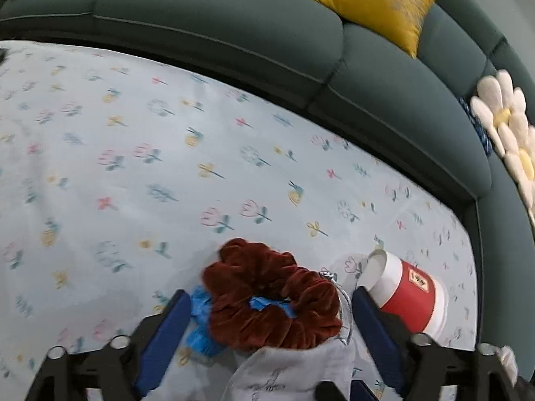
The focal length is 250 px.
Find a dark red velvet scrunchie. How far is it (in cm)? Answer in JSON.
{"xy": [273, 296], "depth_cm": 14.0}
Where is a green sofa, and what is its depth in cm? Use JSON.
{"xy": [228, 20], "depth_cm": 43.0}
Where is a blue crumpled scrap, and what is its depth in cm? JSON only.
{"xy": [200, 324], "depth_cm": 13.7}
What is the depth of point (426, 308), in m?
0.17
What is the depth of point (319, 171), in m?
0.23
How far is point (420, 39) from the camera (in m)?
0.68
